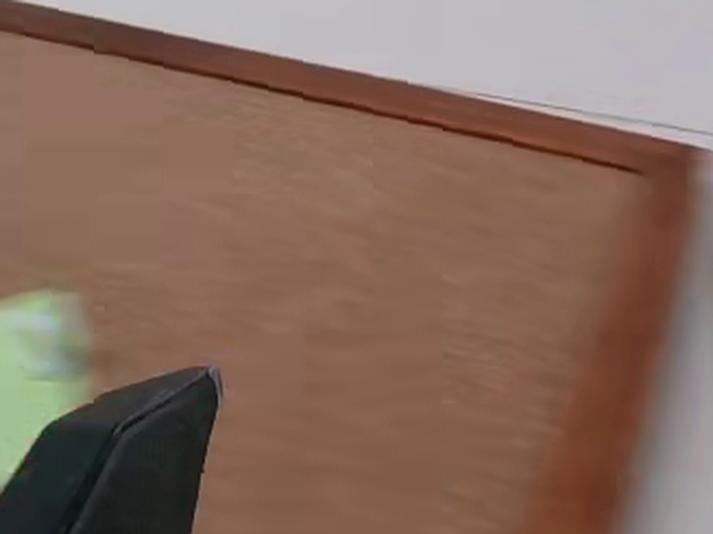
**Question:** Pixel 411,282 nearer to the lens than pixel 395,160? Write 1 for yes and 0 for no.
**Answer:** 1

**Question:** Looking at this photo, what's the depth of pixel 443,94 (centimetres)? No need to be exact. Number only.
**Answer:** 27

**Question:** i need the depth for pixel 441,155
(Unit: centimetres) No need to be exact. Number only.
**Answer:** 25

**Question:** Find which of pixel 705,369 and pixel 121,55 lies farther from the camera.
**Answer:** pixel 121,55

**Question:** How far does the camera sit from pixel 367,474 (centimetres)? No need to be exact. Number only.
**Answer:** 17

